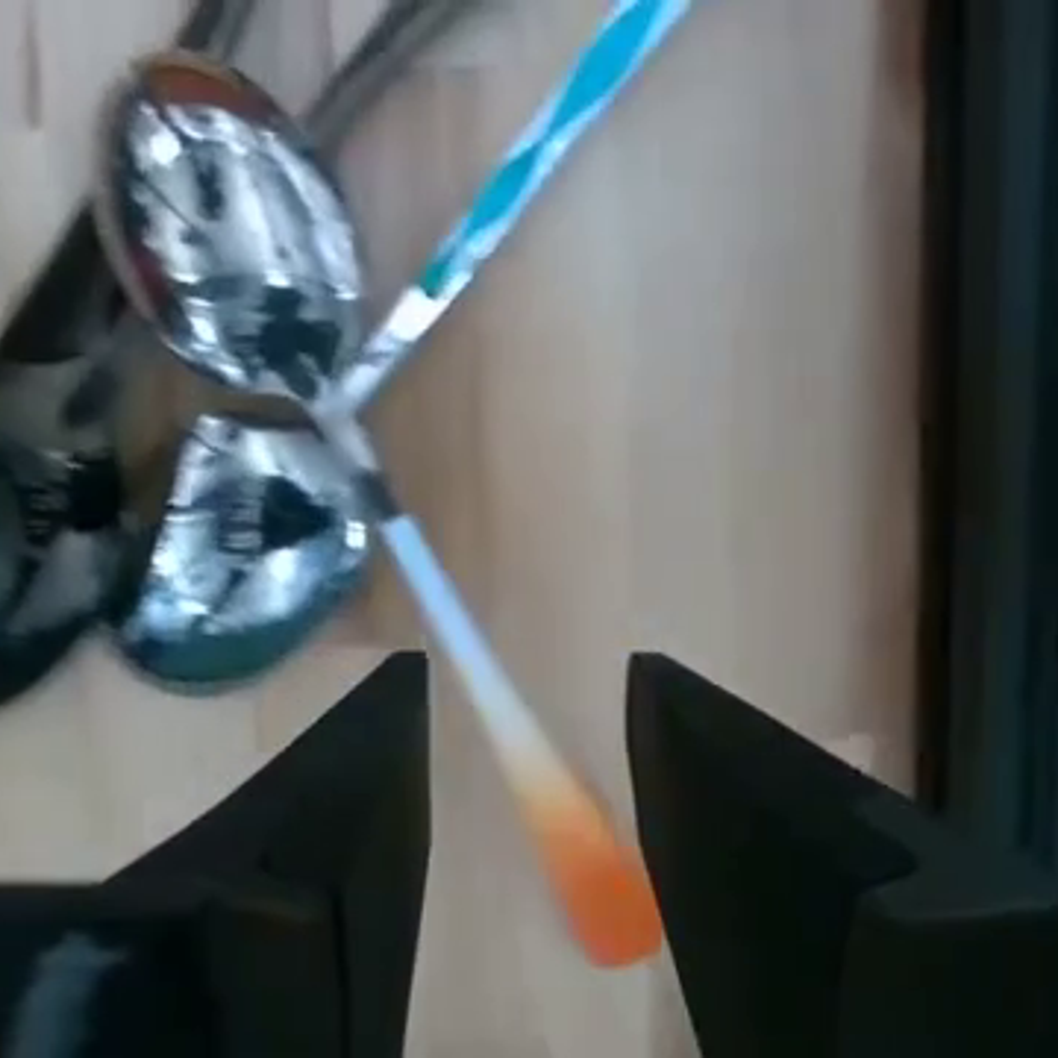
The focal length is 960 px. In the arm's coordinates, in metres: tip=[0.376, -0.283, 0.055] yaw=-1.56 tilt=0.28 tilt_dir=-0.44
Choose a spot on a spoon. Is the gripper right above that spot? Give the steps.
Spoon: pixel (227, 230)
Where the gripper would land: (460, 613)
Gap right in the picture ~ -0.035 m
Gap up in the picture ~ 0.058 m
Picture right, in the arm's axes = (cos(yaw), sin(yaw)) = (cos(-1.56), sin(-1.56)) = (0.011, -1.000)
Picture up, in the arm's axes = (-sin(yaw), cos(yaw)) = (1.000, 0.011)
Move = gap right * picture right + gap up * picture up = -0.035 * (0.011, -1.000) + 0.058 * (1.000, 0.011) = (0.058, 0.036) m
Target = tip + move = (0.376, -0.283) + (0.058, 0.036) = (0.434, -0.247) m
Length of the move = sqrt(0.058**2 + 0.036**2) = 0.068 m
Lined up (within 0.02 m)? 0.068 >= 0.02, so no
